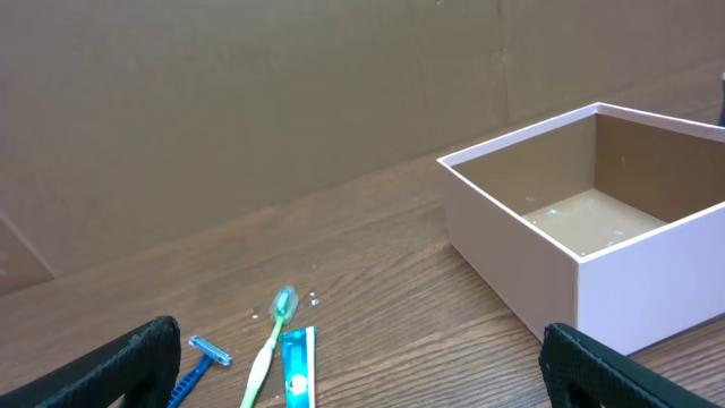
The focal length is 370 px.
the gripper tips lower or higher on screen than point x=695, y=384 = Higher.
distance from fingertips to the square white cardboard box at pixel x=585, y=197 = 40.1 centimeters.
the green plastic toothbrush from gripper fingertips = 29.7 centimeters.
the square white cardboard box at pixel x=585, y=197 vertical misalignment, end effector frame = Down 10.0 centimeters.
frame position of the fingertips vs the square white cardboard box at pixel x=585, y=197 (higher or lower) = Lower.
